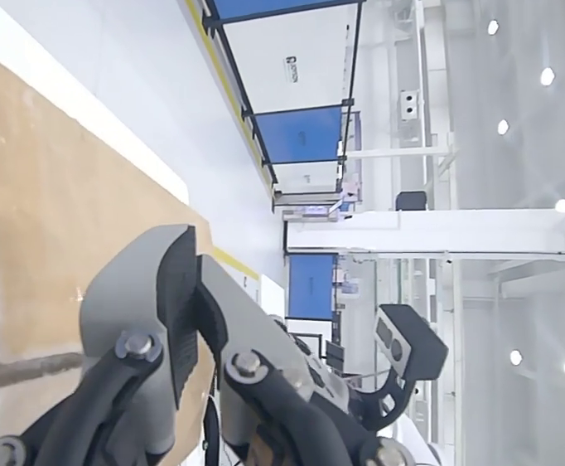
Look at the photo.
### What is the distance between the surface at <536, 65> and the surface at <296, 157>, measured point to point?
3.33 metres

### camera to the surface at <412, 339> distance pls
0.33 metres

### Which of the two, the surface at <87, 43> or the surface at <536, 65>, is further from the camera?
the surface at <536, 65>

